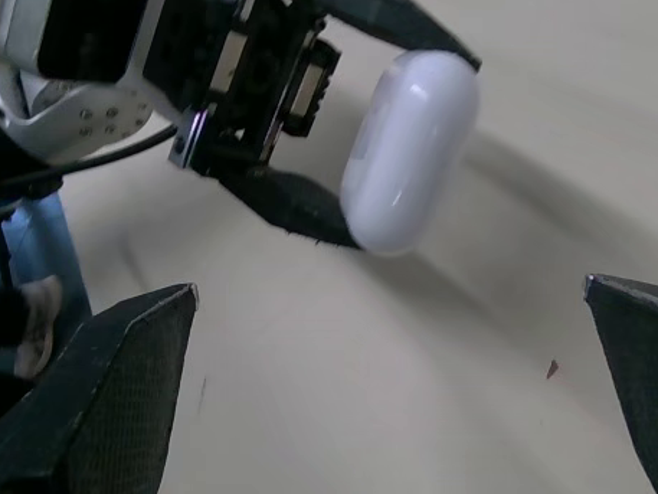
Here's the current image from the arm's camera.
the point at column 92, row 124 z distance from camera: 11.8 inches.
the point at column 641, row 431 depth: 3.3 inches.
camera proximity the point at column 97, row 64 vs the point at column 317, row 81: The point at column 97, row 64.
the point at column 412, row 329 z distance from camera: 9.0 inches.
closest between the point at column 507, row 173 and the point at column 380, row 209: The point at column 380, row 209.
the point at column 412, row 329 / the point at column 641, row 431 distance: 5.7 inches.
